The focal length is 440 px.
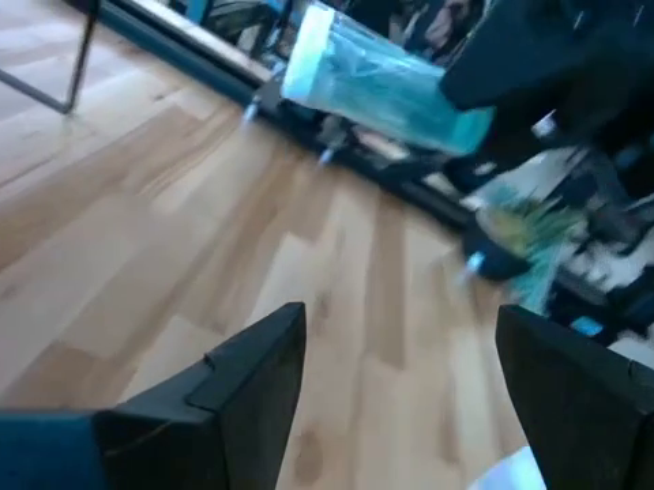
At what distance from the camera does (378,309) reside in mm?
391

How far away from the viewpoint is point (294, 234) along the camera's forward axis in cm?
41.5

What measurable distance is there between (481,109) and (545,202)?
1.508 feet

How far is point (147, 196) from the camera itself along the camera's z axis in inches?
14.06

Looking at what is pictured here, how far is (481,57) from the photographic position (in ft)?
0.444

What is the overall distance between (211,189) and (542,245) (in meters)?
0.389

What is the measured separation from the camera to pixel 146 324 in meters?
0.270

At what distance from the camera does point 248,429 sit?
6.8cm

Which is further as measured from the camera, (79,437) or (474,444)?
(474,444)

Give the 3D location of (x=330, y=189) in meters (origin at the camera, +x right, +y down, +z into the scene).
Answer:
(0.005, -0.064, 0.519)

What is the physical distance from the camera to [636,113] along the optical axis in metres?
0.150

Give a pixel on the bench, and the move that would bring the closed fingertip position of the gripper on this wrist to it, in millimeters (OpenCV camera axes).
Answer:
(135,259), offset (-146, -10, 196)

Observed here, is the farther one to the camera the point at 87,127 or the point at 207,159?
the point at 207,159

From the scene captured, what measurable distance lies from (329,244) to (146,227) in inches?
6.52

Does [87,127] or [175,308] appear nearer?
[175,308]

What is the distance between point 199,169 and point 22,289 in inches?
7.77

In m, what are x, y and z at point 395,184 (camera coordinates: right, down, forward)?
(0.094, -0.082, 0.593)

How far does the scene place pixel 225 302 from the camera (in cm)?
31.3
